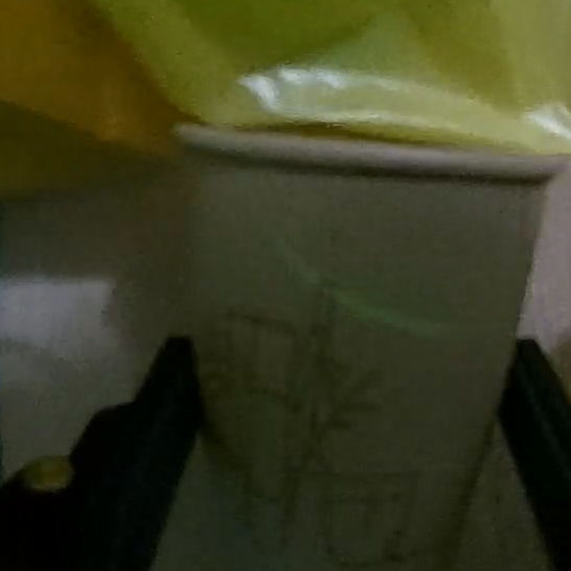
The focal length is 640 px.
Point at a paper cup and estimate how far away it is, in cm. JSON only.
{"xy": [359, 276], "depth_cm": 8.8}
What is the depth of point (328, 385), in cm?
9.2
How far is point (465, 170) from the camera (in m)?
0.085
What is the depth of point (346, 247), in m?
0.088
